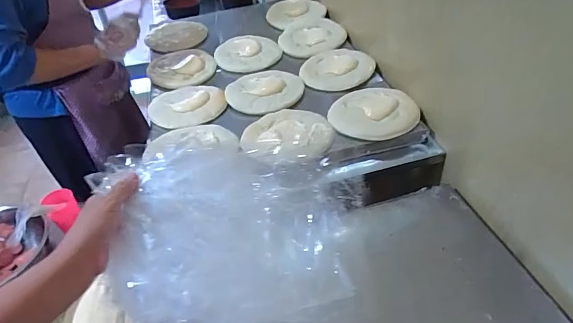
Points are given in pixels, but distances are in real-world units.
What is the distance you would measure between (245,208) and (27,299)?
0.776ft

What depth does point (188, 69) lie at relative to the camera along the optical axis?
1.18 meters

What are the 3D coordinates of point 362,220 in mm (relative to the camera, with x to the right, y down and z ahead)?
(147, 115, 786)

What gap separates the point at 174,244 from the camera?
1.468 ft

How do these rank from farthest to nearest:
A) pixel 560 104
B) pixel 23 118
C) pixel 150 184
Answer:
pixel 23 118, pixel 560 104, pixel 150 184

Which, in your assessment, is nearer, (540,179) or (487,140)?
(540,179)

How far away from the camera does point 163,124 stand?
102.0cm

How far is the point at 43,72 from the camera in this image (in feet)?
3.31

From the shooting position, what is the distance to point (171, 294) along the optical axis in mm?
416

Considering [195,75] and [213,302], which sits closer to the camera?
[213,302]

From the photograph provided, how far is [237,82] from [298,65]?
197 mm

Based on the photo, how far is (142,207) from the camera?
0.47 metres

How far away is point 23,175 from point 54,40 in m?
1.49

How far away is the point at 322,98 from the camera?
1034 mm

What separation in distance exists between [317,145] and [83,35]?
0.68m

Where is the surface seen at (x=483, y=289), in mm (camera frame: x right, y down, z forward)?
(330, 214, 676)

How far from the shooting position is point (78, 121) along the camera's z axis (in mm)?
1094

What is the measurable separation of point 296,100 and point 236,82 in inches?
8.53

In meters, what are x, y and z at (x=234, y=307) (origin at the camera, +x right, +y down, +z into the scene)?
(-0.054, 0.154, 0.426)

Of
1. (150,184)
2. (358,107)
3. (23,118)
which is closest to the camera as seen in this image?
(150,184)

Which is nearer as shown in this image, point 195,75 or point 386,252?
point 386,252

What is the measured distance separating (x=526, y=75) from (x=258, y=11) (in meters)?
1.00

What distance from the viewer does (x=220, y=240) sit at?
0.46 meters
